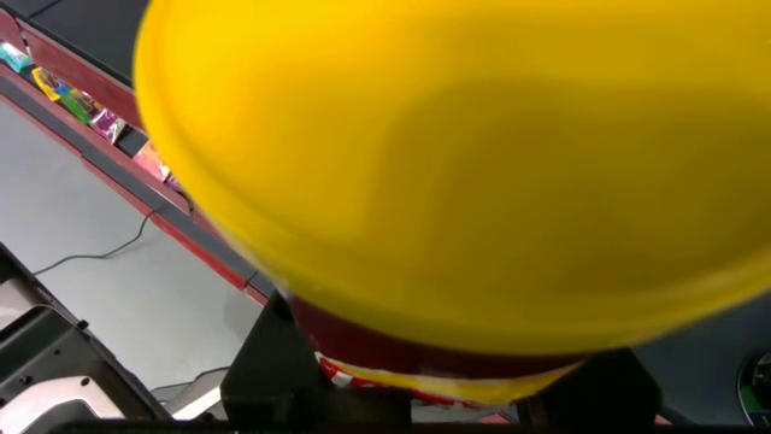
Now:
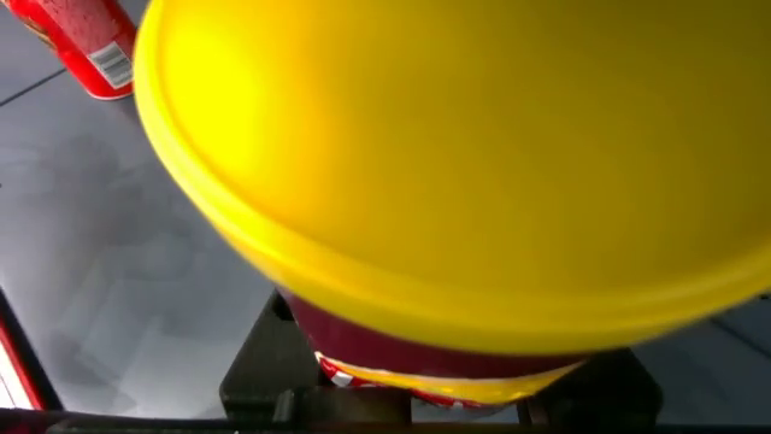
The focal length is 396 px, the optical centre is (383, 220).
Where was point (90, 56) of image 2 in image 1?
out of view
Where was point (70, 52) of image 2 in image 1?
out of view
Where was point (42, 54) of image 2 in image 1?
out of view
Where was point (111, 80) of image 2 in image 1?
out of view
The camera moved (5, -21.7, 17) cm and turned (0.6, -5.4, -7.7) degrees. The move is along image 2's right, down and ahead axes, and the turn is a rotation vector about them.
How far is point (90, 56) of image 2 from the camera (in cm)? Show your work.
Match in image 1: out of view, so can't triangulate
Depth ≈ 30.2 cm
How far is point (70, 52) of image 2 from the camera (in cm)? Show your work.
Match in image 1: out of view, so can't triangulate
Depth ≈ 29.7 cm
